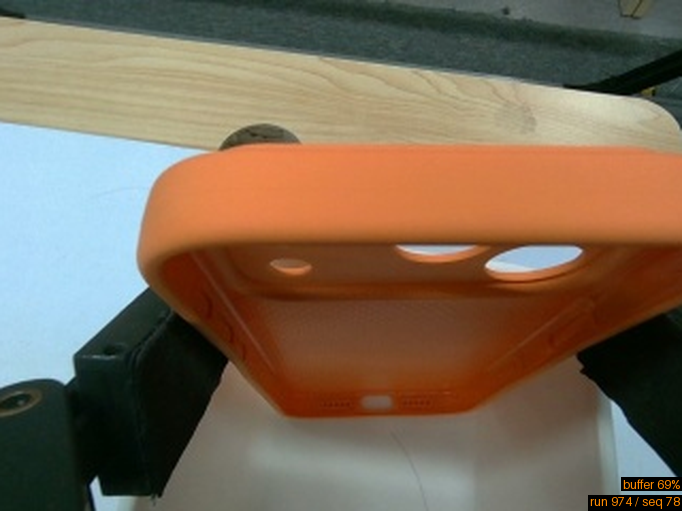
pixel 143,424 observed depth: 7cm
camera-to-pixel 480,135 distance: 26cm
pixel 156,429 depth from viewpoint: 7cm
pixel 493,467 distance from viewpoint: 17cm
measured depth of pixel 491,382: 14cm
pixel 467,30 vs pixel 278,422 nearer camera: Pixel 278,422
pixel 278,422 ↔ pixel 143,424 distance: 12cm
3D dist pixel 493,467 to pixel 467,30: 122cm
